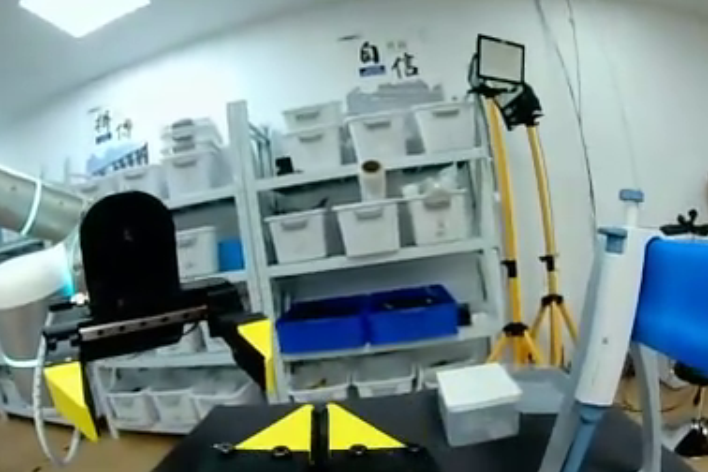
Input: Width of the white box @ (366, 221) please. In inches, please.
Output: 9.8 inches
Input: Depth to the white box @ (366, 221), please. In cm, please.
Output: 171.2 centimeters
